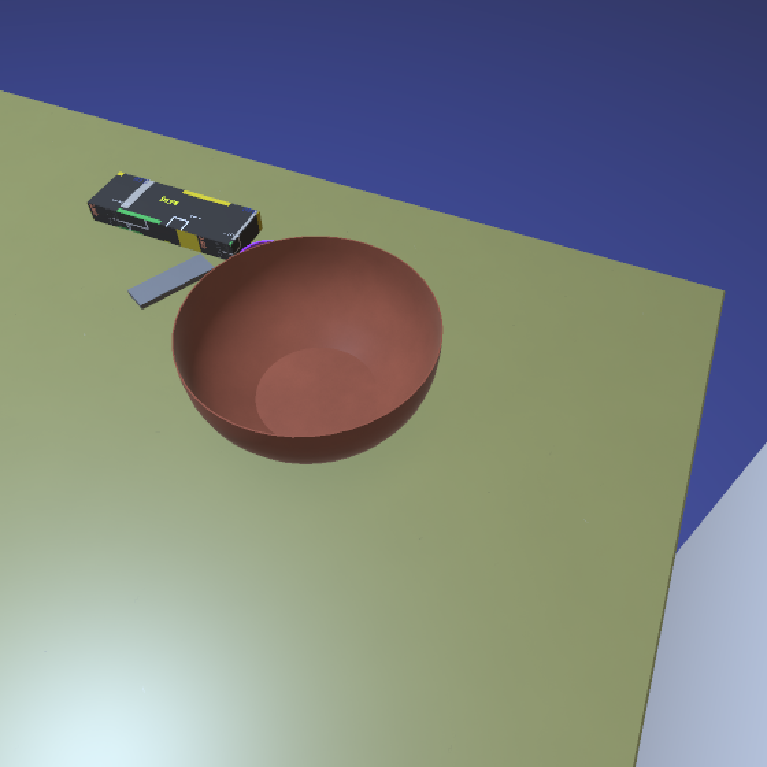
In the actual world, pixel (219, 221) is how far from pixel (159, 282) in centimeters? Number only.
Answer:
9
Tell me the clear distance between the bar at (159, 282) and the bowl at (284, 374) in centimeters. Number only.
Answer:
10
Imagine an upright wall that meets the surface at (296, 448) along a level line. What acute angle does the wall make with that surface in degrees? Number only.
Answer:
4
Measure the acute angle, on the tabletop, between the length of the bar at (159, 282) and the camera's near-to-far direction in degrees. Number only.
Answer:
50
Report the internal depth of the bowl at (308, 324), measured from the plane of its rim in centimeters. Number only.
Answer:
8
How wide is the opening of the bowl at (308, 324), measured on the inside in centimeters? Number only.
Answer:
19
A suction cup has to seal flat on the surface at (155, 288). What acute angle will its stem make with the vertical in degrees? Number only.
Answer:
1
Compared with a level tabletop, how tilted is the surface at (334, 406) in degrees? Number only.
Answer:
0
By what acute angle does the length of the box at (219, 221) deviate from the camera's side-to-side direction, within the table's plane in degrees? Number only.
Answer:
23
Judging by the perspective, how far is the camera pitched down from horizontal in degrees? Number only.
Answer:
52
